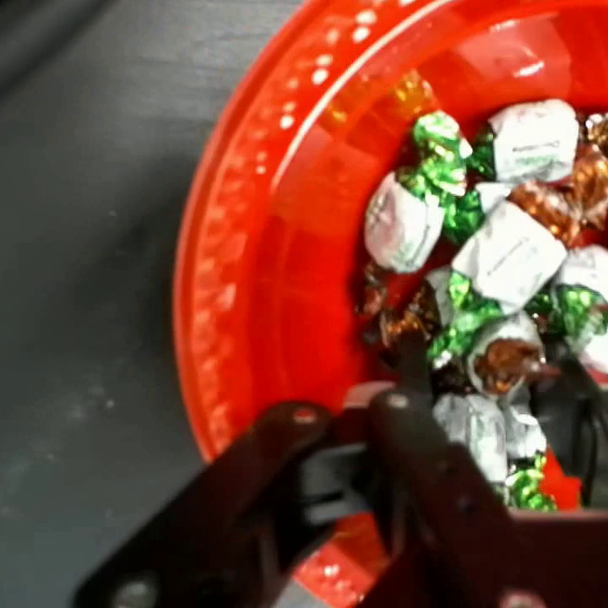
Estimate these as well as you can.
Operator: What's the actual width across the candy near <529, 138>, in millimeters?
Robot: 25
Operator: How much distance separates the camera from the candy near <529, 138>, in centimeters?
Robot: 15.0
